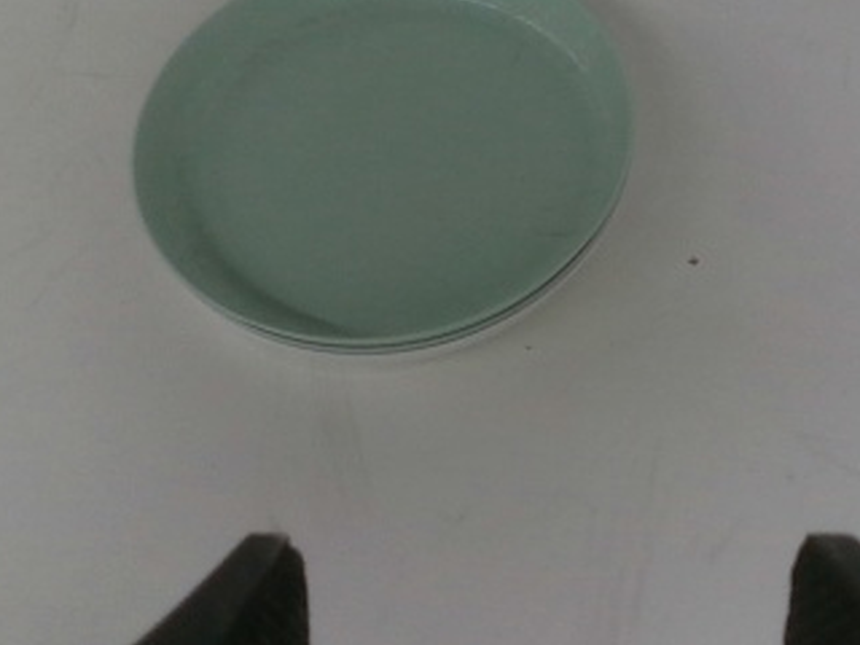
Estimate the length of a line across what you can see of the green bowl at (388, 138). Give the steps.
Physical size ≈ 18.5 cm
Edges: (135, 150), (630, 150)
Size in the image = 630 - 135 = 495 px
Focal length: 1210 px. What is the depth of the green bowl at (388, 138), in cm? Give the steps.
Distance from the camera = focal length × physical size / size in the image = 1210 × 18.5 / 495 = 45.2 cm
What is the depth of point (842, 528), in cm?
37.7
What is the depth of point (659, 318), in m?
0.422
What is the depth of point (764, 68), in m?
0.474
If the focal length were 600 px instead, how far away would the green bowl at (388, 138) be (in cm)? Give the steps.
Distance from the camera = focal length × physical size / size in the image = 600 × 18.5 / 495 = 22.4 cm
